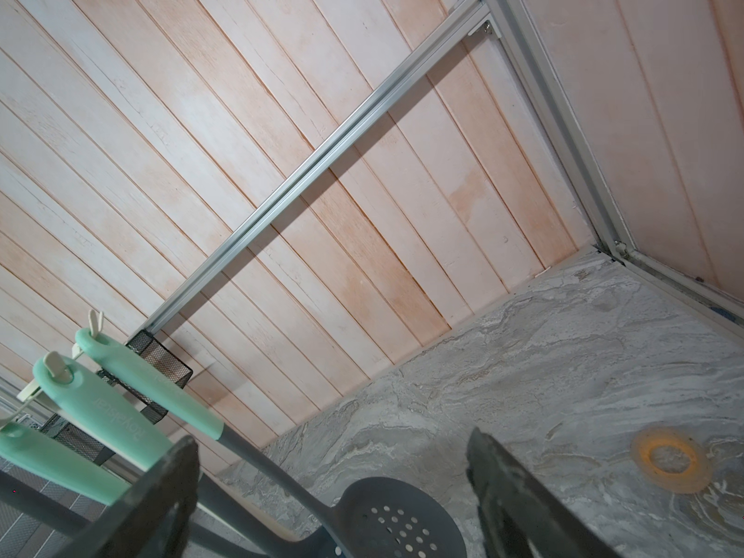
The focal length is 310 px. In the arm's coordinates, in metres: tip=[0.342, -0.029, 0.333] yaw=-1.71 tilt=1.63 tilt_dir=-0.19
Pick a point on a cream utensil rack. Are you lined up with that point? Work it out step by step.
Cream utensil rack: at (55, 363)
Where the gripper would land if lowered straight down: below the image
Error right in the image: about -0.128 m
Error up in the image: about 0.068 m
Image right, in the arm's axes = (cos(yaw), sin(yaw)) = (cos(-1.71), sin(-1.71)) = (-0.139, -0.990)
Image up, in the arm's axes = (-sin(yaw), cos(yaw)) = (0.990, -0.139)
Move = error right * image right + error up * image up = -0.128 * (-0.139, -0.990) + 0.068 * (0.990, -0.139) = (0.085, 0.117) m
New position = tip + move = (0.342, -0.029) + (0.085, 0.117) = (0.427, 0.088) m
Length of the move = sqrt(0.085^2 + 0.117^2) = 0.145 m
Lined up (within 0.02 m)? 0.145 >= 0.02, so no
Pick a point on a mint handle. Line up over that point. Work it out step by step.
Mint handle: at (102, 410)
Where the gripper would land if lowered straight down: below the image
Error right in the image: about -0.135 m
Error up in the image: about 0.068 m
Image right, in the arm's axes = (cos(yaw), sin(yaw)) = (cos(-1.71), sin(-1.71)) = (-0.139, -0.990)
Image up, in the arm's axes = (-sin(yaw), cos(yaw)) = (0.990, -0.139)
Move = error right * image right + error up * image up = -0.135 * (-0.139, -0.990) + 0.068 * (0.990, -0.139) = (0.086, 0.124) m
New position = tip + move = (0.342, -0.029) + (0.086, 0.124) = (0.428, 0.095) m
Length of the move = sqrt(0.086^2 + 0.124^2) = 0.151 m
Already lined up (within 0.02 m)? 0.151 >= 0.02, so no
